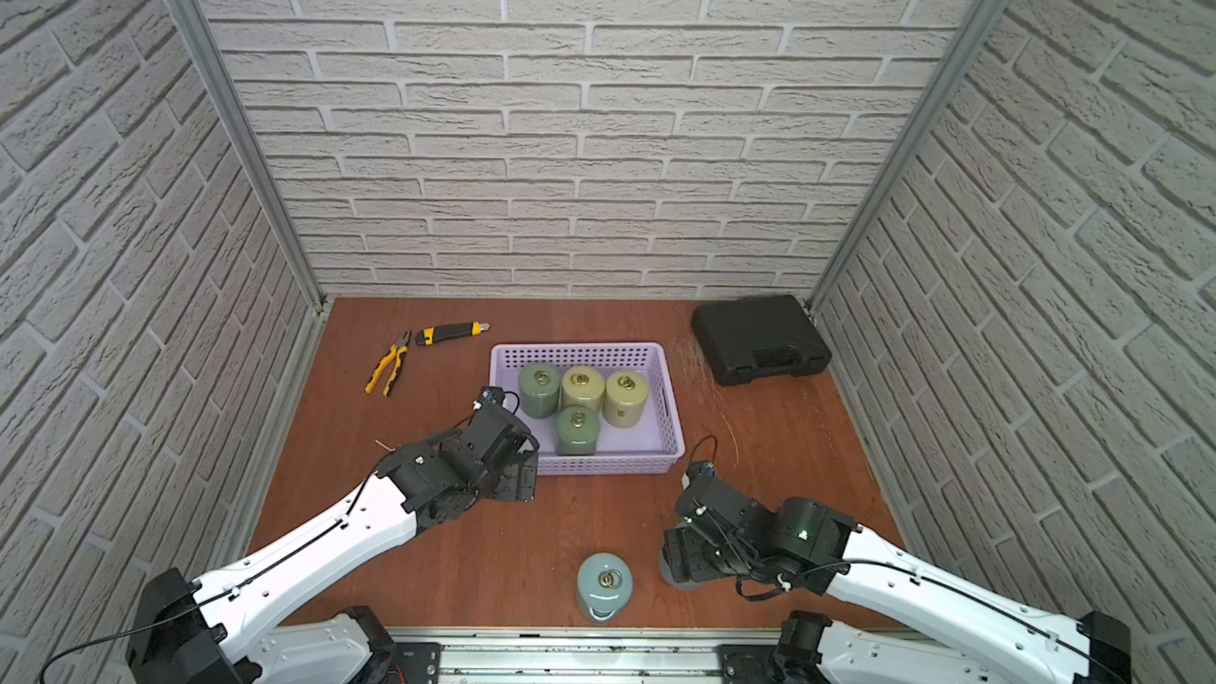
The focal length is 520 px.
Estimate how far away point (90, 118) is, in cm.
62.5
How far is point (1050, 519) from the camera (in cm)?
69.1
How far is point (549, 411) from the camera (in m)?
1.015
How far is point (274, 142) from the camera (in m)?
0.969
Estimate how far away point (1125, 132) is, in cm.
60.0
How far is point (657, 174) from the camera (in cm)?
102.3
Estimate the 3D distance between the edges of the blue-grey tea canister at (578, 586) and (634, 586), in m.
0.081
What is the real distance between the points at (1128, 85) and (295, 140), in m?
1.183
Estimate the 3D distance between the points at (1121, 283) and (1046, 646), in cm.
44.6
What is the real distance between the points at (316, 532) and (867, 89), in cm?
105.8
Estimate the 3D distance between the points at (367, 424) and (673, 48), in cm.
85.9
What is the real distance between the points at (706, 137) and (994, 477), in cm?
71.1
